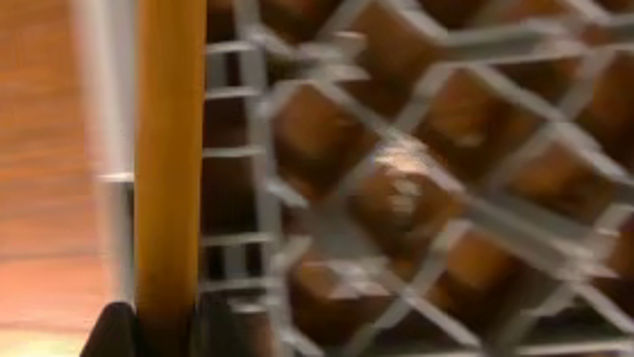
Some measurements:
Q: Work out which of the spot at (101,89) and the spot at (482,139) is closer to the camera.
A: The spot at (101,89).
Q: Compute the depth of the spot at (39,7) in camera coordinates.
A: 26.0 cm.
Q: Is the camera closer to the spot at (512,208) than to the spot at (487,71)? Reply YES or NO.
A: YES.
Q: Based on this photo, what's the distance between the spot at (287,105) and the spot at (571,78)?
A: 9.5 cm.
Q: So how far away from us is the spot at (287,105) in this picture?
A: 27.3 cm.
